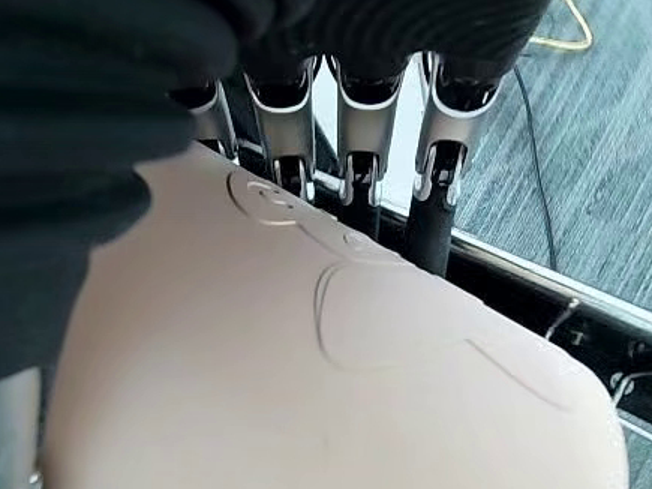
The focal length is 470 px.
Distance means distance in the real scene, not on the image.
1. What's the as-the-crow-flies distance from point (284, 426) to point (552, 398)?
5.8 cm
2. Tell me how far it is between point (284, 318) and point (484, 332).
4.4 cm
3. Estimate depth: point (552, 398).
10.0 cm
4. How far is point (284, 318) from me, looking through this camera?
8.7 cm
